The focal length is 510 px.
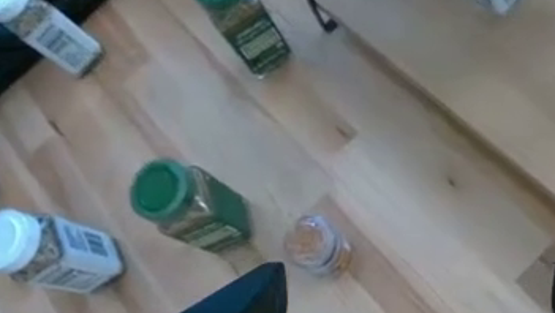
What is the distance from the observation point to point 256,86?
0.508 m

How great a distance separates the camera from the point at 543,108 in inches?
13.69

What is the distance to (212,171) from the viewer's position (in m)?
0.491

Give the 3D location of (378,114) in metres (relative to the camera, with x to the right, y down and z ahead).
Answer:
(0.090, -0.037, 0.447)

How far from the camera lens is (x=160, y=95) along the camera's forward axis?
0.549 m

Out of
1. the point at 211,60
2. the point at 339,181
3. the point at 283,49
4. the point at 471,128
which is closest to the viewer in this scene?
the point at 471,128

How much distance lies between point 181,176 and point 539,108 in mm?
259

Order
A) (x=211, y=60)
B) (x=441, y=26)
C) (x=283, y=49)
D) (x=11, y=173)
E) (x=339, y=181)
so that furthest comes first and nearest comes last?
(x=11, y=173) → (x=211, y=60) → (x=283, y=49) → (x=339, y=181) → (x=441, y=26)

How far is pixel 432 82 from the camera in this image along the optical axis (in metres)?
0.390

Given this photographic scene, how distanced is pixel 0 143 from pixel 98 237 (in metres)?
0.206

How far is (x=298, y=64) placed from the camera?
1.640 feet

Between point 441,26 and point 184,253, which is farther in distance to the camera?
point 184,253

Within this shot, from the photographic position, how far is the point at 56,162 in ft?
1.865

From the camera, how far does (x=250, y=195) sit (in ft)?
1.528

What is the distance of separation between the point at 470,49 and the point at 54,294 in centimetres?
42.7

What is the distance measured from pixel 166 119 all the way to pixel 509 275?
0.353m

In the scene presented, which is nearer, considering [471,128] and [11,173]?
[471,128]

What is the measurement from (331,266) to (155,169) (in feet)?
0.466

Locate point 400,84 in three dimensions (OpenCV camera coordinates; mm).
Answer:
(110, -64, 449)

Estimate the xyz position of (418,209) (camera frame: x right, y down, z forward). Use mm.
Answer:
(114, 42, 400)

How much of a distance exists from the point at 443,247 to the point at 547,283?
81 millimetres

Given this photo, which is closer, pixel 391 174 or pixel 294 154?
pixel 391 174

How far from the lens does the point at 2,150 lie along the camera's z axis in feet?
1.979
